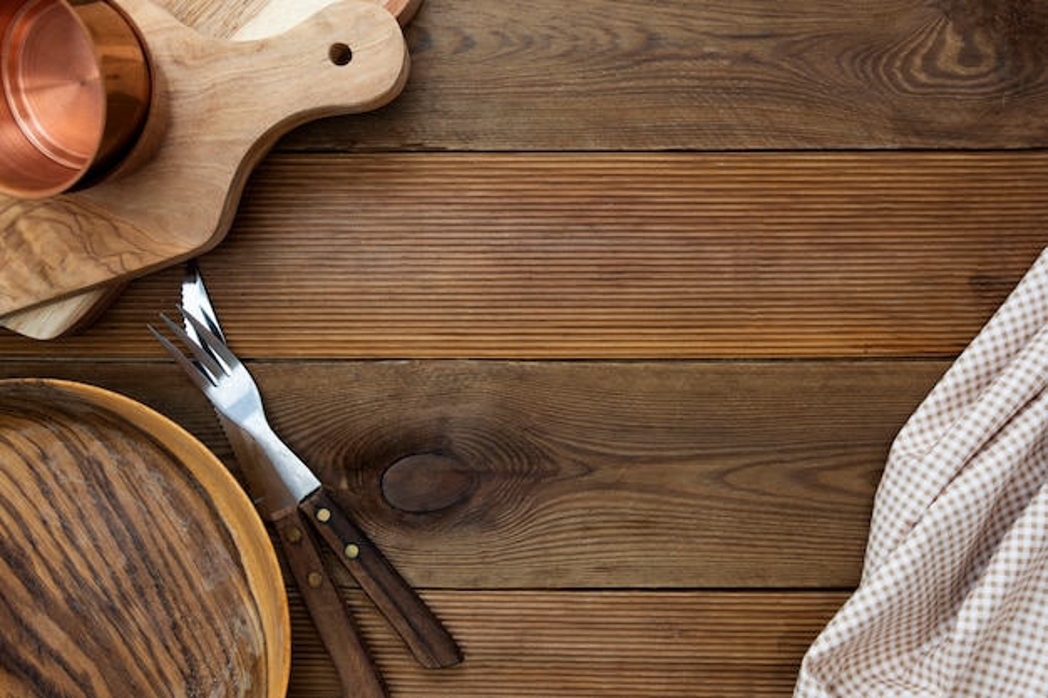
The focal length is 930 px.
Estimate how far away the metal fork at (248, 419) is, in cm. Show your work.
Edge pixels: (166, 315), (296, 505)
True size ≈ 14.9 cm
Size in the image = sqrt((296 - 166)^2 + (505 - 315)^2) = 230 px
Distance = focal length * true size / size in the image = 930 * 14.9 / 230 = 60.2 cm
